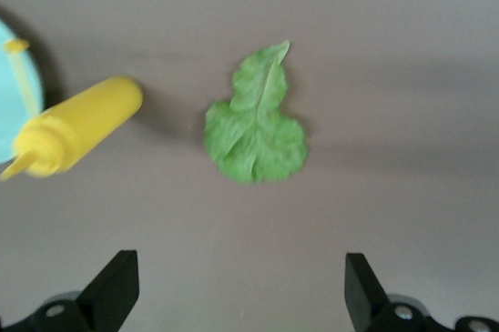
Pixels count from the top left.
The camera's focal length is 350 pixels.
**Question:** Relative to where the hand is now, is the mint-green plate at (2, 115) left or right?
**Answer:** left

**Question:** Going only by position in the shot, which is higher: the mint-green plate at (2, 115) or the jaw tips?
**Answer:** the mint-green plate at (2, 115)

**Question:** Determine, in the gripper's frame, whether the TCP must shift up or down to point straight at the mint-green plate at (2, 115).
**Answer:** up

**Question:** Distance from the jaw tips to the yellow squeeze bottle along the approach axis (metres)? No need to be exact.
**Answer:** 0.11 m

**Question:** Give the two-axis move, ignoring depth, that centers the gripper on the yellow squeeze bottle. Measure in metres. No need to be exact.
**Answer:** left by 0.15 m; up by 0.04 m

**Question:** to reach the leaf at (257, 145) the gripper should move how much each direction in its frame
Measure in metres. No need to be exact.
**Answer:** right by 0.00 m; up by 0.02 m; forward by 0.25 m

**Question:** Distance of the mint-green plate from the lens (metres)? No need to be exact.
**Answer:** 0.41 m

